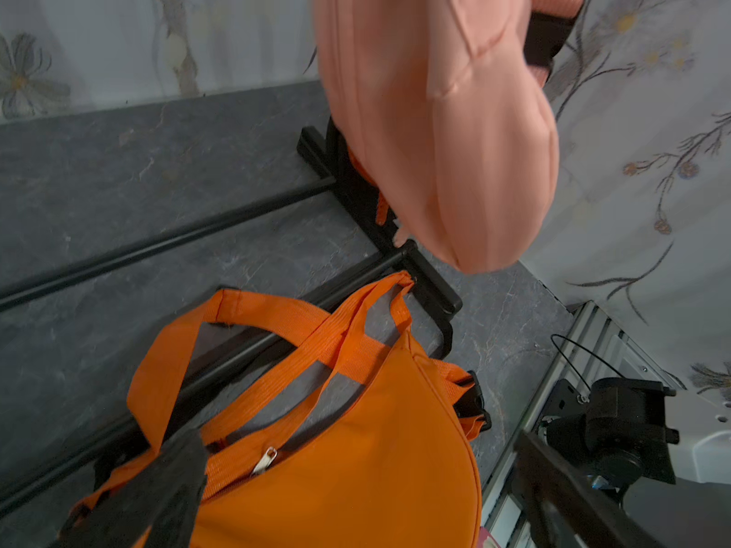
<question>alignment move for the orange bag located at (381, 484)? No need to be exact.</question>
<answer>Right 0.02 metres; down 0.21 metres</answer>
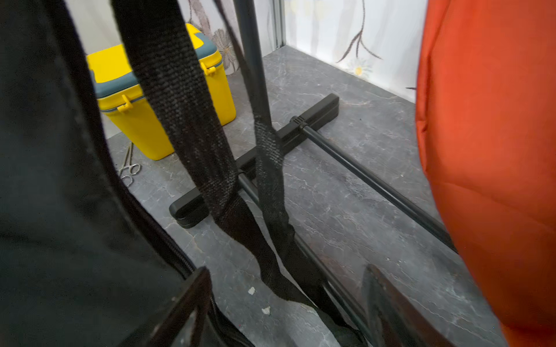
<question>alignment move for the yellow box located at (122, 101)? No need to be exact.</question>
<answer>Left 0.25 metres; up 0.04 metres</answer>
